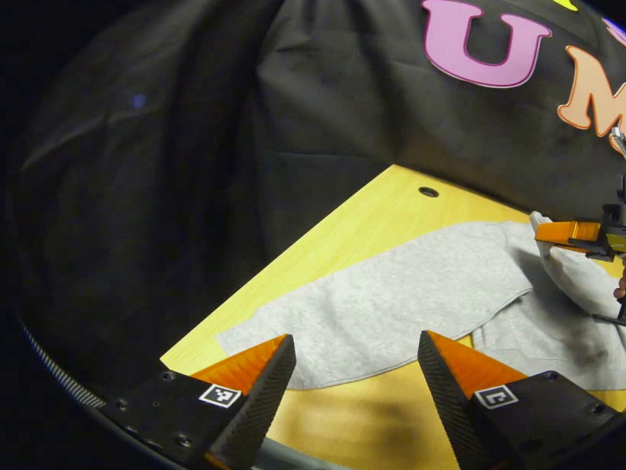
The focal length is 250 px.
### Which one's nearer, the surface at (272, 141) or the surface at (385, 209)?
the surface at (385, 209)

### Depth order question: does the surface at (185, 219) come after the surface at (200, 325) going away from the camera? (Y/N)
Y

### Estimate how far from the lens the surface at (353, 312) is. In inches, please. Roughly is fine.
10 inches

